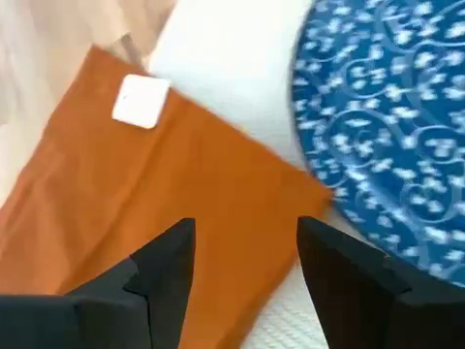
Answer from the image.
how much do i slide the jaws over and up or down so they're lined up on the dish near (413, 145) 3.5 inches right, then 0.6 inches up.
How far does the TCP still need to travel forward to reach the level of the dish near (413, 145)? 2.4 inches.
